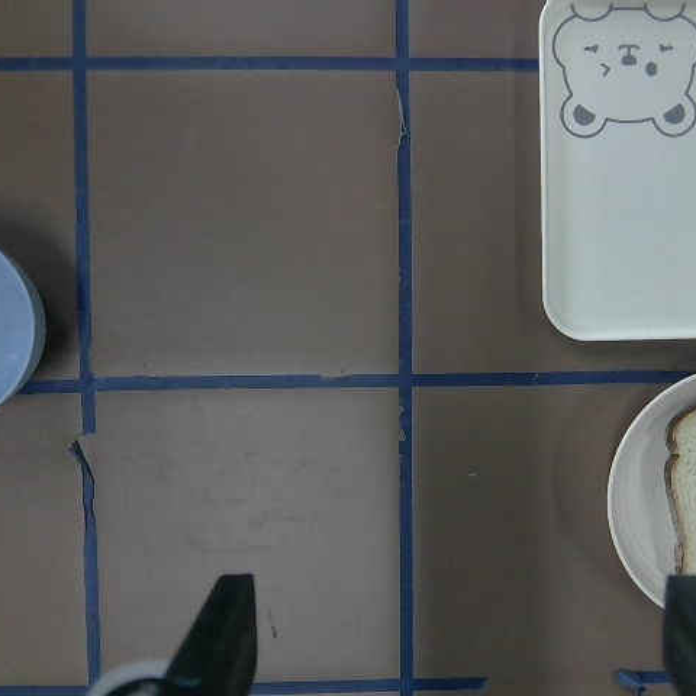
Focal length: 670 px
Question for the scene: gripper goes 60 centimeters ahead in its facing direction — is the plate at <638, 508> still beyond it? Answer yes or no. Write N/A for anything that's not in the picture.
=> no
